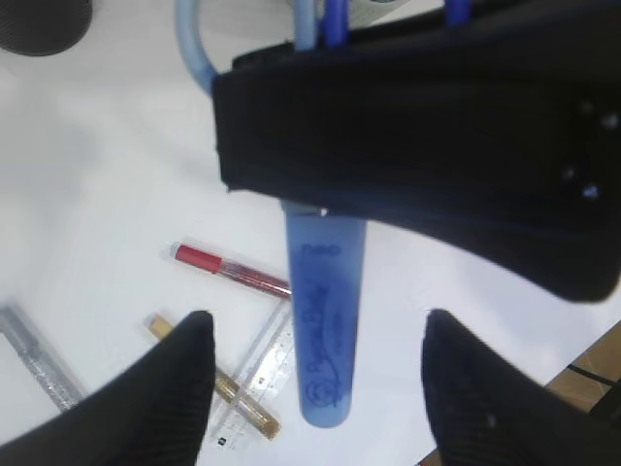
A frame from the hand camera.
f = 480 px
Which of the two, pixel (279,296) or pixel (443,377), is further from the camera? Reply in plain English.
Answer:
pixel (279,296)
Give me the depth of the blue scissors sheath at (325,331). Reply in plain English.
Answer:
Around 11 cm.
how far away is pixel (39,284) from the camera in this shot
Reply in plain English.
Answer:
Somewhere near 33 cm.
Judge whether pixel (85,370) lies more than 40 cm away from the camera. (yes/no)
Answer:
no
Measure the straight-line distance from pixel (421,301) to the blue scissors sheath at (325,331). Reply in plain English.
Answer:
Approximately 34 cm.
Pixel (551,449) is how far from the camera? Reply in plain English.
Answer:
Depth: 6 cm.
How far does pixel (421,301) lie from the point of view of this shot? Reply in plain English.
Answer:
Its depth is about 43 cm.
